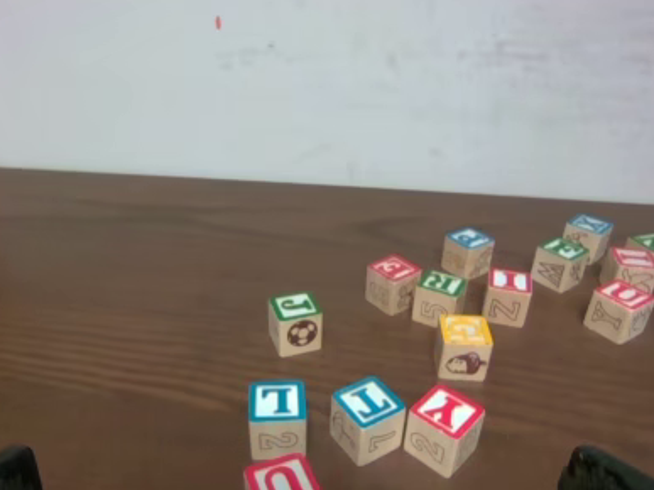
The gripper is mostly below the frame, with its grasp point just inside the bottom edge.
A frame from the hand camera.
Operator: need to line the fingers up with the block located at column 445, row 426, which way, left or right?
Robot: right
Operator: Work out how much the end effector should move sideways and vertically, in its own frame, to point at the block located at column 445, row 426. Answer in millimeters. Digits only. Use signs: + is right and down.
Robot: (77, 116)
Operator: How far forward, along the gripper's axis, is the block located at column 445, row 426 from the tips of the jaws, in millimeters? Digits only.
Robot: 149
